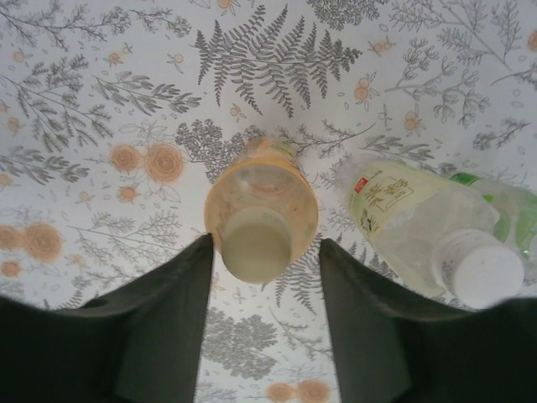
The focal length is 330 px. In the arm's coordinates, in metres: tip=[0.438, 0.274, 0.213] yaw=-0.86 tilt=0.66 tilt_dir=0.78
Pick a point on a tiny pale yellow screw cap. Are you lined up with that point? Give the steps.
Tiny pale yellow screw cap: pixel (258, 245)
Spot straight below the gripper: (266, 242)
Gap right in the image ≈ -0.002 m
Gap up in the image ≈ 0.002 m
Image right, in the arm's axes = (cos(yaw), sin(yaw)) = (cos(-0.86), sin(-0.86)) = (0.652, -0.758)
Image up, in the arm's axes = (-sin(yaw), cos(yaw)) = (0.758, 0.652)
Move = gap right * image right + gap up * image up = -0.002 * (0.652, -0.758) + 0.002 * (0.758, 0.652) = (0.000, 0.003) m
New position = tip + move = (0.438, 0.274) + (0.000, 0.003) = (0.438, 0.277) m
Length of the move = sqrt(0.000^2 + 0.003^2) = 0.003 m
Lined up (within 0.02 m)? 0.003 < 0.02, so yes
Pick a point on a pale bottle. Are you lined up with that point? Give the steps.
Pale bottle: pixel (394, 211)
Spot straight below the gripper: (266, 242)
Gap right in the image ≈ 0.068 m
Gap up in the image ≈ 0.006 m
Image right, in the arm's axes = (cos(yaw), sin(yaw)) = (cos(-0.86), sin(-0.86)) = (0.652, -0.758)
Image up, in the arm's axes = (-sin(yaw), cos(yaw)) = (0.758, 0.652)
Move = gap right * image right + gap up * image up = 0.068 * (0.652, -0.758) + 0.006 * (0.758, 0.652) = (0.049, -0.048) m
New position = tip + move = (0.438, 0.274) + (0.049, -0.048) = (0.487, 0.226) m
Length of the move = sqrt(0.049^2 + (-0.048)^2) = 0.069 m
Lined up (within 0.02 m)? 0.069 >= 0.02, so no
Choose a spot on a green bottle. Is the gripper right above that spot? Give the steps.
Green bottle: pixel (508, 206)
Spot straight below the gripper: (266, 242)
Gap right in the image ≈ 0.186 m
Gap up in the image ≈ -0.009 m, after correcting for the viewing angle (in raw pixels, the point is above the landing spot)
Image right, in the arm's axes = (cos(yaw), sin(yaw)) = (cos(-0.86), sin(-0.86)) = (0.652, -0.758)
Image up, in the arm's axes = (-sin(yaw), cos(yaw)) = (0.758, 0.652)
Move = gap right * image right + gap up * image up = 0.186 * (0.652, -0.758) + (-0.009) * (0.758, 0.652) = (0.114, -0.147) m
New position = tip + move = (0.438, 0.274) + (0.114, -0.147) = (0.552, 0.127) m
Length of the move = sqrt(0.114^2 + (-0.147)^2) = 0.186 m
Lined up (within 0.02 m)? 0.186 >= 0.02, so no
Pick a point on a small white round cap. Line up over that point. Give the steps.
Small white round cap: pixel (482, 272)
Spot straight below the gripper: (266, 242)
Gap right in the image ≈ 0.088 m
Gap up in the image ≈ -0.006 m
Image right, in the arm's axes = (cos(yaw), sin(yaw)) = (cos(-0.86), sin(-0.86)) = (0.652, -0.758)
Image up, in the arm's axes = (-sin(yaw), cos(yaw)) = (0.758, 0.652)
Move = gap right * image right + gap up * image up = 0.088 * (0.652, -0.758) + (-0.006) * (0.758, 0.652) = (0.053, -0.071) m
New position = tip + move = (0.438, 0.274) + (0.053, -0.071) = (0.491, 0.203) m
Length of the move = sqrt(0.053^2 + (-0.071)^2) = 0.089 m
Lined up to begin with (within 0.02 m)? 0.089 >= 0.02, so no
